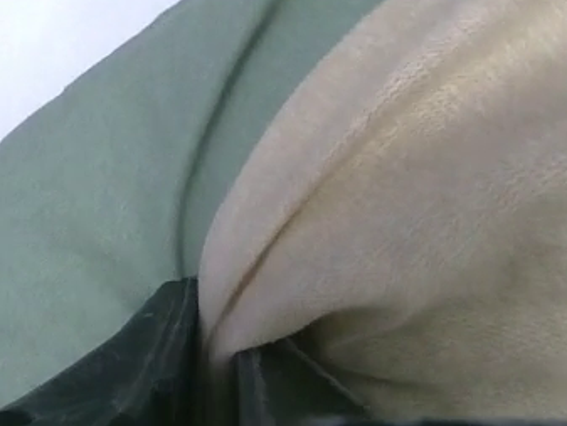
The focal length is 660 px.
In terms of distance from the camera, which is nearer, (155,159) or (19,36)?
(155,159)

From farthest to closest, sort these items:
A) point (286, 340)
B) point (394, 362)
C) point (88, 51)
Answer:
point (88, 51) > point (394, 362) > point (286, 340)

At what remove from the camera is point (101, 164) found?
0.19m

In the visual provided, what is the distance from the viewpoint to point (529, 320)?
5.68 inches

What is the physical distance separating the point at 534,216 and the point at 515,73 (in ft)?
0.11

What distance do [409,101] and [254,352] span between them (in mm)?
47

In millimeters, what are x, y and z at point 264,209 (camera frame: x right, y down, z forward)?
(-3, -1, 110)

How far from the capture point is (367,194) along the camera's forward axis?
11.1 centimetres

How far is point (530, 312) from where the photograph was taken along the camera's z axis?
0.472ft

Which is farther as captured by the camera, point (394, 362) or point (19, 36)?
point (19, 36)

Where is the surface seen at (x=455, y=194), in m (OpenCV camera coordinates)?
(0.030, -0.003, 0.120)

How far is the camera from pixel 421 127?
0.11 m

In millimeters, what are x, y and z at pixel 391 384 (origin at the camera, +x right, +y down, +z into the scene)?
(24, 38, 147)

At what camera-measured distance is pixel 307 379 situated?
0.294 ft

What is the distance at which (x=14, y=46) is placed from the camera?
0.33m

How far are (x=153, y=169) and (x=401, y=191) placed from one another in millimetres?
88

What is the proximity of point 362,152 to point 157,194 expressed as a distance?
3.29 inches

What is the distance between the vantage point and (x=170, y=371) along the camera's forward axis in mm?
92

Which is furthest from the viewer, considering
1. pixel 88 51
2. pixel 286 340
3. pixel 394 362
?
pixel 88 51

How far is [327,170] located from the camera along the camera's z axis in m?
0.11

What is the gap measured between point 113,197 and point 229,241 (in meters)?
0.08

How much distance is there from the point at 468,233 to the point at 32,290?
0.398ft

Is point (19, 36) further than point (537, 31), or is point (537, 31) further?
point (19, 36)
